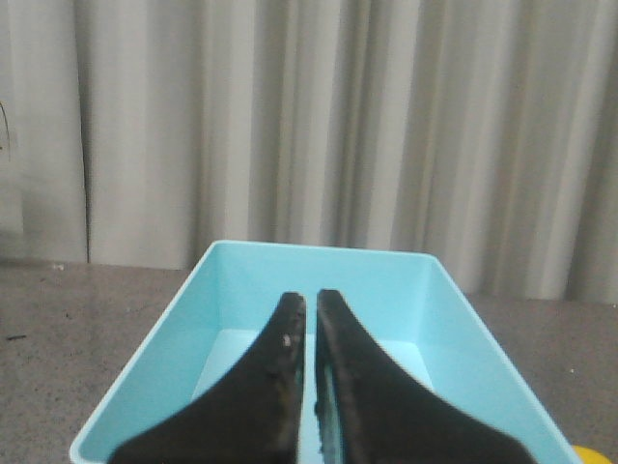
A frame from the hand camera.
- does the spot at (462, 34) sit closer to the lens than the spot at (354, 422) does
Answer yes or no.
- no
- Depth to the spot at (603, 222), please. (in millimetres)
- Estimated at 684 mm.
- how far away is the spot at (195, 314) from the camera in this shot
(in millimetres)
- Somewhere near 417 mm.
